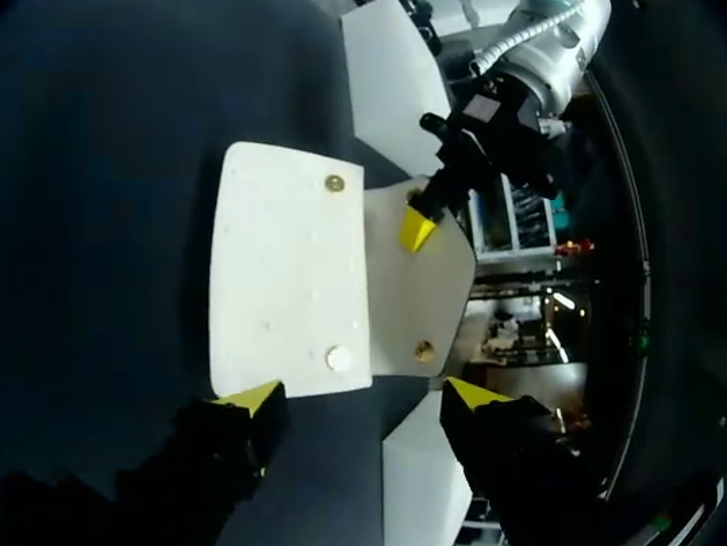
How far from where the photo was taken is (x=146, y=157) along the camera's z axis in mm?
168

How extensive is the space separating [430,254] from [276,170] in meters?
0.149

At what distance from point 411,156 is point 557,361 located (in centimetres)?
367.6

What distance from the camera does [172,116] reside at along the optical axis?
18.4cm

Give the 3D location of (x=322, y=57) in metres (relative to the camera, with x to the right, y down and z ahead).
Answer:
(-0.073, -0.383, 0.399)

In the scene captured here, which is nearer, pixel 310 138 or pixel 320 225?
pixel 320 225

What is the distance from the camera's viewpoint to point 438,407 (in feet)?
1.979

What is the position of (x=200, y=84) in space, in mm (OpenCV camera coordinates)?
(-163, -189, 206)

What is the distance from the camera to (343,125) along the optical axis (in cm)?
44.6

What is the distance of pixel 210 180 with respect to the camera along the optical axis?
0.226 m

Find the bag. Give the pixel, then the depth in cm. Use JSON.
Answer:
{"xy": [281, 280], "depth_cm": 19.5}

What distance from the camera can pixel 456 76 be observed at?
2530 mm

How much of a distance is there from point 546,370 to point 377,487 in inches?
142.19

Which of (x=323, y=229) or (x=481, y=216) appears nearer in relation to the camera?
(x=323, y=229)

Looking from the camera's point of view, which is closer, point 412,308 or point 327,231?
point 327,231

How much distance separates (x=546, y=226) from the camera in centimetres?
210.6

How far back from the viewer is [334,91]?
428 mm

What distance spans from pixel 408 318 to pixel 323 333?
0.086m
